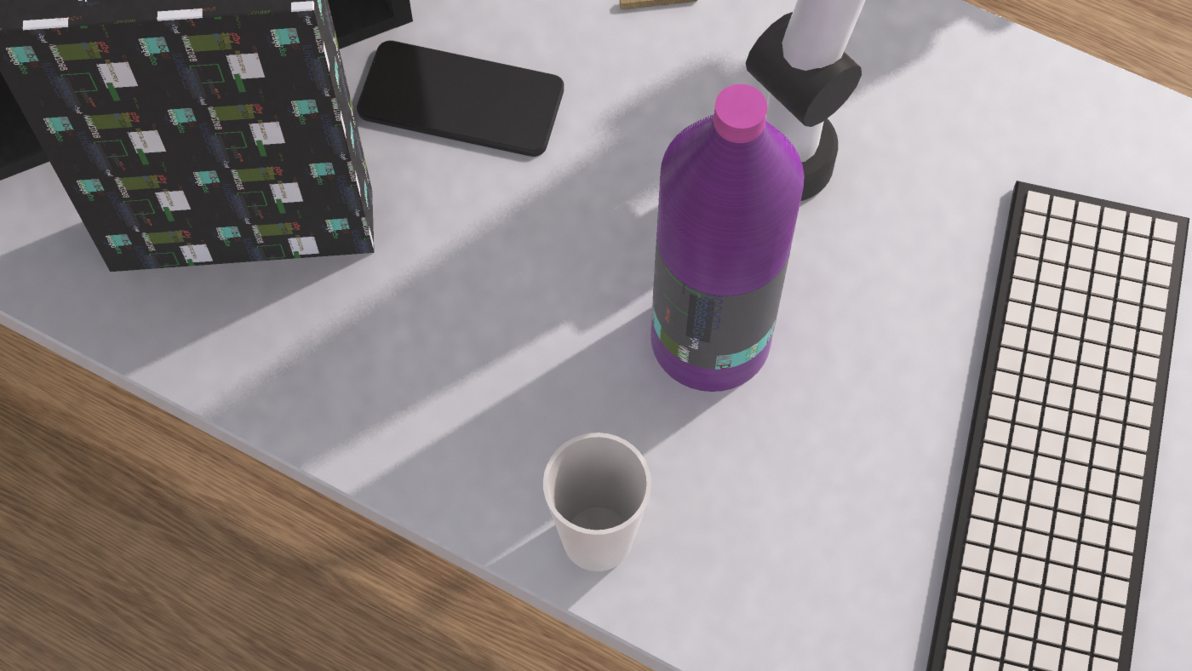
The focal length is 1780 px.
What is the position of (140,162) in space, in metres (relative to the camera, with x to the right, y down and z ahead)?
(-0.304, -0.116, 1.187)

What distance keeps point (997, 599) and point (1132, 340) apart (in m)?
0.224

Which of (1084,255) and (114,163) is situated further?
(1084,255)

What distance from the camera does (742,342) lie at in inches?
47.71

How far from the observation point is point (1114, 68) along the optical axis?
1.397 metres

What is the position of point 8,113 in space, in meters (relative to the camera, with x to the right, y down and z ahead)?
(-0.451, -0.170, 1.365)

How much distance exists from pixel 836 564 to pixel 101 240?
1.870 ft

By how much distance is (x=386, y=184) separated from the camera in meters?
1.354

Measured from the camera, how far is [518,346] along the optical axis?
129.7 cm

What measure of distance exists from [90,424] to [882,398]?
101.6 cm

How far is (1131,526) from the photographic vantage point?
48.09 inches

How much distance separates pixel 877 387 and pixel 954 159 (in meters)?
0.202

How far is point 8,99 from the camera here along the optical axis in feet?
4.496

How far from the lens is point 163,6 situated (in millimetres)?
1051

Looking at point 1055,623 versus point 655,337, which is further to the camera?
point 655,337

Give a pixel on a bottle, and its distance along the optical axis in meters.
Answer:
[723, 243], 1.076 meters

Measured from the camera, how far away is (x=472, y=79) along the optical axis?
1.384 m

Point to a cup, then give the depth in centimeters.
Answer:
(597, 497), 122.7 centimeters
